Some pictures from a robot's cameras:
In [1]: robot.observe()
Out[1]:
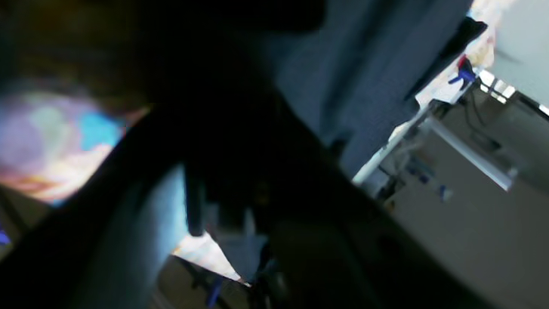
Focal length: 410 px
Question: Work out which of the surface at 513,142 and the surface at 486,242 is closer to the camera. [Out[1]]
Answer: the surface at 513,142

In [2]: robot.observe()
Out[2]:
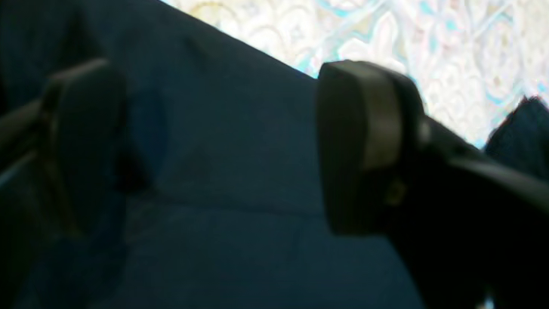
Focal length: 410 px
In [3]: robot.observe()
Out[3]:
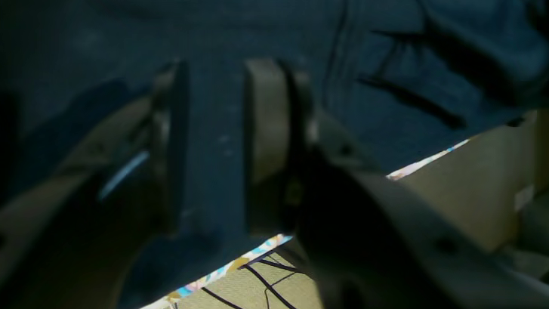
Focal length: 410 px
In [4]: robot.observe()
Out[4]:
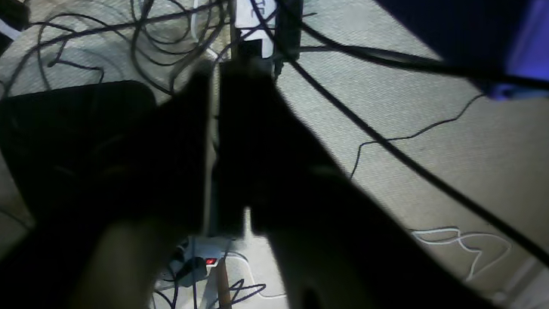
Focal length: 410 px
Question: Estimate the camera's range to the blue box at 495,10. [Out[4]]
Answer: 15 cm

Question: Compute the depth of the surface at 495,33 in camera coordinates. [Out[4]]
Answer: 15 cm

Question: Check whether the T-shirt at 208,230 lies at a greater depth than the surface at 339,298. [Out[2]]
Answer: no

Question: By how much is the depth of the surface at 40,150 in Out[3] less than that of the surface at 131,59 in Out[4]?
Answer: 55 cm

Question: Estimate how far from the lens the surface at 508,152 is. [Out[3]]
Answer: 223 cm

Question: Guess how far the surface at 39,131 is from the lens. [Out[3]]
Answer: 15 cm

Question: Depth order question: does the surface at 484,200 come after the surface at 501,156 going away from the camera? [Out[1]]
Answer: yes

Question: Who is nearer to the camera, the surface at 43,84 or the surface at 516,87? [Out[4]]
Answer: the surface at 516,87

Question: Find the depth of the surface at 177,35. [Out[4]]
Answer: 70 cm

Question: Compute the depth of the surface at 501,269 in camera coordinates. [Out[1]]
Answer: 222 cm

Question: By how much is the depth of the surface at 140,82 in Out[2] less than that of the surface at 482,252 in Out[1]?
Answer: 209 cm

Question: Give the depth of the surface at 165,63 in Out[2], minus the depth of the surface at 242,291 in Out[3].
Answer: -115 cm

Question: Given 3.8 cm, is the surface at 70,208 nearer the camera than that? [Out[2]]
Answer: no

